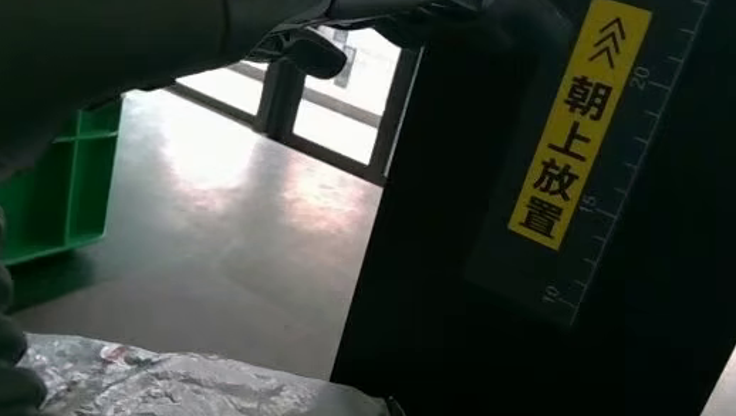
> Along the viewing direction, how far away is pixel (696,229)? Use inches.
8.5 inches
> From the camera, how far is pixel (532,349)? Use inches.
9.9 inches
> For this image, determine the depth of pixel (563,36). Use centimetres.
22.5 centimetres
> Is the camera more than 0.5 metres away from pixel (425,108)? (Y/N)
N
